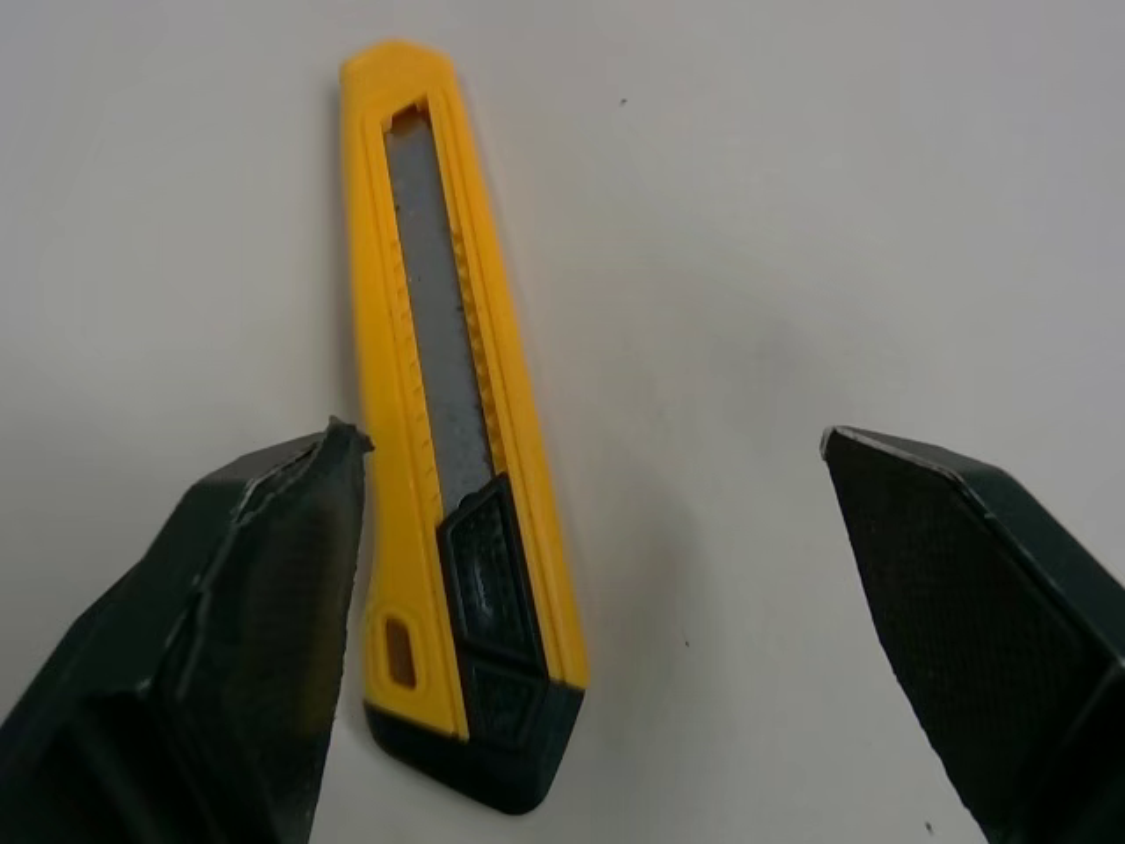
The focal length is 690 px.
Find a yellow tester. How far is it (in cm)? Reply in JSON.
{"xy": [475, 660], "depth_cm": 10.6}
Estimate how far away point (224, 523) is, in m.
0.063
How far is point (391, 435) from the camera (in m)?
0.118
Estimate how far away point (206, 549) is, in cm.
6.0
